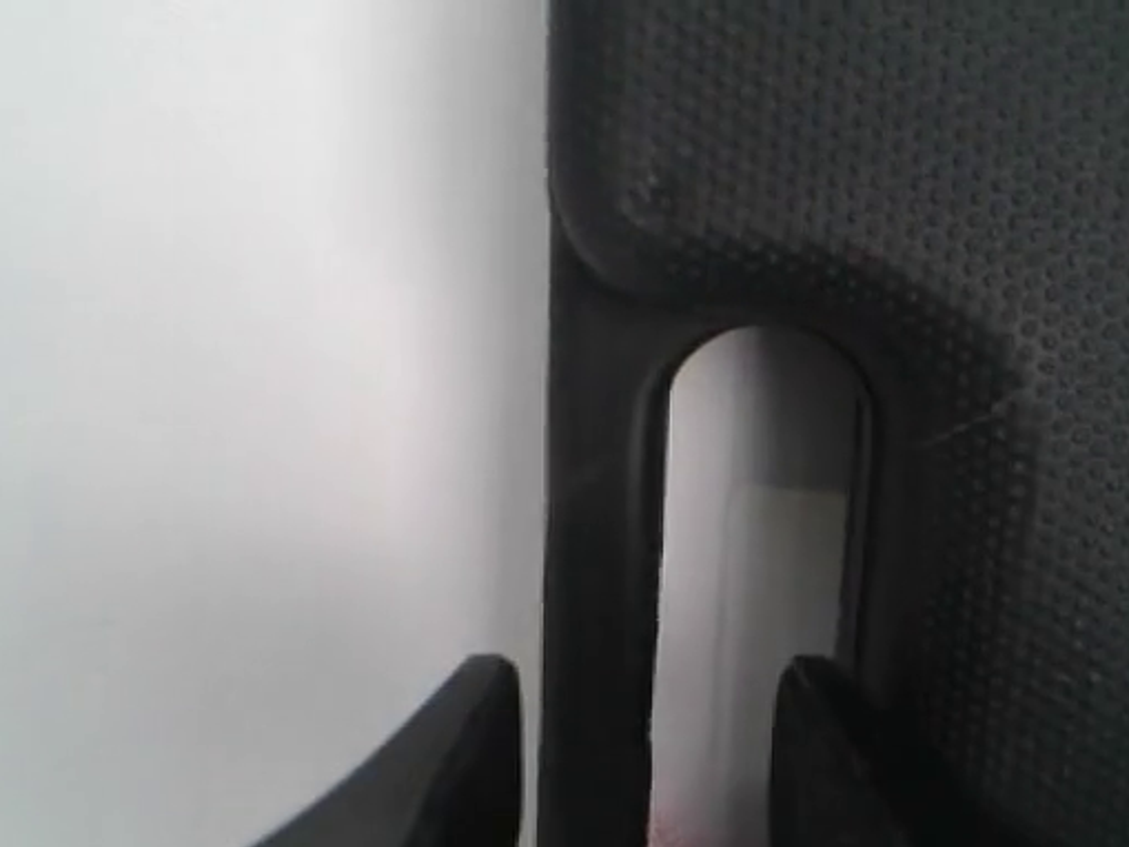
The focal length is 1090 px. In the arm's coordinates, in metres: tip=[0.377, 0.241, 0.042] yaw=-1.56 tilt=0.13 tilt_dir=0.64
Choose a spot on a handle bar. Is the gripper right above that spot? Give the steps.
Handle bar: at (595, 577)
Where the gripper would land: (649, 767)
Offset right in the image ≈ -0.007 m
Offset up in the image ≈ 0.023 m
Image right, in the arm's axes = (cos(yaw), sin(yaw)) = (cos(-1.56), sin(-1.56)) = (0.011, -1.000)
Image up, in the arm's axes = (-sin(yaw), cos(yaw)) = (1.000, 0.011)
Move = offset right × image right + offset up × image up = -0.007 × (0.011, -1.000) + 0.023 × (1.000, 0.011) = (0.023, 0.007) m
New position = tip + move = (0.377, 0.241) + (0.023, 0.007) = (0.400, 0.248) m
Distance to move = √(0.023² + 0.007²) = 0.024 m
Lined up (within 0.02 m)? 0.024 ≥ 0.02, so no
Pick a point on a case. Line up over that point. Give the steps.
Case: at (1101, 291)
Where the gripper would land: (649, 767)
Offset right in the image ≈ 0.041 m
Offset up in the image ≈ 0.057 m
Image right, in the arm's axes = (cos(yaw), sin(yaw)) = (cos(-1.56), sin(-1.56)) = (0.011, -1.000)
Image up, in the arm's axes = (-sin(yaw), cos(yaw)) = (1.000, 0.011)
Move = offset right × image right + offset up × image up = 0.041 × (0.011, -1.000) + 0.057 × (1.000, 0.011) = (0.057, -0.040) m
New position = tip + move = (0.377, 0.241) + (0.057, -0.040) = (0.434, 0.201) m
Distance to move = √(0.057² + (-0.040)²) = 0.070 m
Lined up before the move (within 0.02 m)? 0.070 ≥ 0.02, so no
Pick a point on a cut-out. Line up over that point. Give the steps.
Cut-out: at (757, 557)
Where the gripper would land: (649, 767)
Offset right in the image ≈ 0.014 m
Offset up in the image ≈ 0.011 m
Image right, in the arm's axes = (cos(yaw), sin(yaw)) = (cos(-1.56), sin(-1.56)) = (0.011, -1.000)
Image up, in the arm's axes = (-sin(yaw), cos(yaw)) = (1.000, 0.011)
Move = offset right × image right + offset up × image up = 0.014 × (0.011, -1.000) + 0.011 × (1.000, 0.011) = (0.011, -0.014) m
New position = tip + move = (0.377, 0.241) + (0.011, -0.014) = (0.388, 0.227) m
Distance to move = √(0.011² + (-0.014)²) = 0.018 m
Lined up before the move (within 0.02 m)? 0.018 < 0.02, so yes
